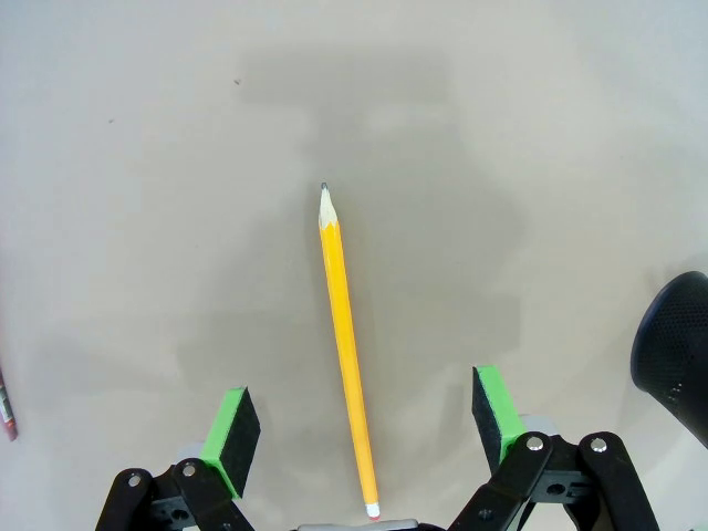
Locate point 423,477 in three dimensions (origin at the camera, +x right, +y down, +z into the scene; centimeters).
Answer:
(3.7, 11.4, 20.3)

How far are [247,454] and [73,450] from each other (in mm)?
160

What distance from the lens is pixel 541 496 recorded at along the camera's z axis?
3.42 inches

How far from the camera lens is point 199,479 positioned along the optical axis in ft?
0.28

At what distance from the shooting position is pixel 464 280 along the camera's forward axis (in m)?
0.17

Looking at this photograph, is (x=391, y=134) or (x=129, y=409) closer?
(x=391, y=134)

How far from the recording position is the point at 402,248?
162mm

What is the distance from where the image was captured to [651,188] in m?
0.16

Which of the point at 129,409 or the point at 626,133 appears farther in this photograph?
the point at 129,409

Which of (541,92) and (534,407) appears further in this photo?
(534,407)

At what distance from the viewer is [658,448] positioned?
0.22m

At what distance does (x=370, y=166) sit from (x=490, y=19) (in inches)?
3.19

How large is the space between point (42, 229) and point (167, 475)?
13.3 cm

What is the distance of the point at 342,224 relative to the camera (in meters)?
0.16

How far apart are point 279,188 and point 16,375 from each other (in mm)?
193

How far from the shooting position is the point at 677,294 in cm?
16.8

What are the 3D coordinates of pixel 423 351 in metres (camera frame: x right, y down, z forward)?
(0.030, 0.035, 0.177)

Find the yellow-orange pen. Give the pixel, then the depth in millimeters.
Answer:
(345,343), 166 millimeters
